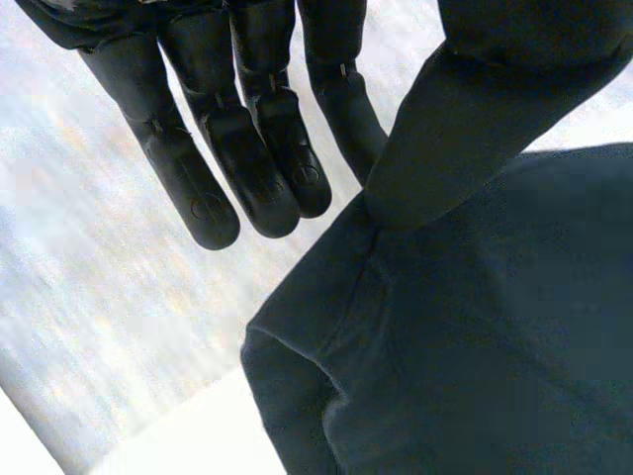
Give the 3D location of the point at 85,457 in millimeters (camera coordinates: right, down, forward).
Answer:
(-334, 313, 554)

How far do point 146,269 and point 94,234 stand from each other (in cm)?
8.8

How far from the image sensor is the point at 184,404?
58.1cm

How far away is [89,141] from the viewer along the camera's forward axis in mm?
551

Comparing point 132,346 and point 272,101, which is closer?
point 272,101

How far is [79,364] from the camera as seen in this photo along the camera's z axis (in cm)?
55.1

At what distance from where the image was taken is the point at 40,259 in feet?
1.769

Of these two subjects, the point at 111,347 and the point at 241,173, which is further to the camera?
the point at 111,347

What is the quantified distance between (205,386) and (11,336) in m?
0.274

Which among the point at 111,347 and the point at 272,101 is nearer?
the point at 272,101

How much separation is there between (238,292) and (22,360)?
31.0cm

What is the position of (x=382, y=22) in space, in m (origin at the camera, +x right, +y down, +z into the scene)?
(0.108, -0.365, 0.644)

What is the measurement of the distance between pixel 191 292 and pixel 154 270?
0.062 m

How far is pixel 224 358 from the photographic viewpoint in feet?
1.948

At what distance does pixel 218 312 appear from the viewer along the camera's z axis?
591 millimetres

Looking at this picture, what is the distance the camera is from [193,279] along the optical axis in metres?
0.583

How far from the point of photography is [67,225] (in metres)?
0.546

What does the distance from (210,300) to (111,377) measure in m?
0.177

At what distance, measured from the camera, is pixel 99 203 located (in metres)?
0.555

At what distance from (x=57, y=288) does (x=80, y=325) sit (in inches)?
2.39

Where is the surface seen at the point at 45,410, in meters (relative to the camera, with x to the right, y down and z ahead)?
(-0.383, 0.239, 0.543)
